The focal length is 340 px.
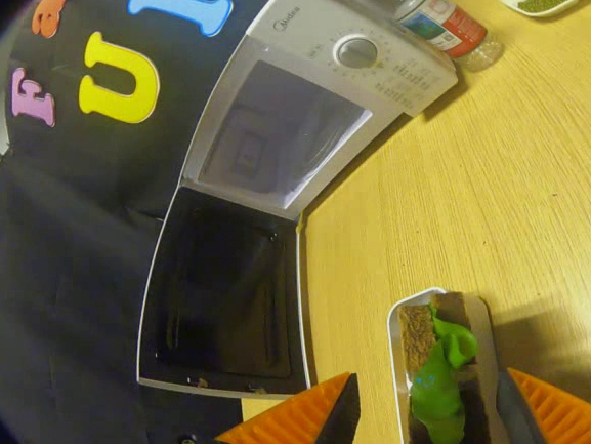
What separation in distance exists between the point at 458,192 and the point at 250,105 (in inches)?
11.47

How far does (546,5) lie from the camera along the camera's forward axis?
0.723ft

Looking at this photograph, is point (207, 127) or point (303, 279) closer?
point (207, 127)

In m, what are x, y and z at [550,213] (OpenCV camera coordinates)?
(0.182, -0.010, 0.193)

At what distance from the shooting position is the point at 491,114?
27.3 centimetres

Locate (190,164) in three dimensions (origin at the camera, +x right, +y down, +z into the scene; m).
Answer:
(-0.174, -0.102, 0.513)

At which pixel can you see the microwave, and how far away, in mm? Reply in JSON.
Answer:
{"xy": [294, 130], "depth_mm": 464}

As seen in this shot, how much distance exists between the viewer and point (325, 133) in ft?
1.53

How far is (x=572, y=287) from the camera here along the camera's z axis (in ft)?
0.53

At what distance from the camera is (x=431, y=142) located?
13.49 inches

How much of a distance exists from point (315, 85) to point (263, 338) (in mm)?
372

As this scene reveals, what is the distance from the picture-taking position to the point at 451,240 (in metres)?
0.28

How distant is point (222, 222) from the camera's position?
536 mm

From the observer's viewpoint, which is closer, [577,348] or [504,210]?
[577,348]

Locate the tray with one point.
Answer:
[486,346]

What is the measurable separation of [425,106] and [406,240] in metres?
0.18

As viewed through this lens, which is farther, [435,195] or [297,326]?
[297,326]

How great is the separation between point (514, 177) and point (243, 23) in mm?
641

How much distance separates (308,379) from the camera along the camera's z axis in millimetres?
409
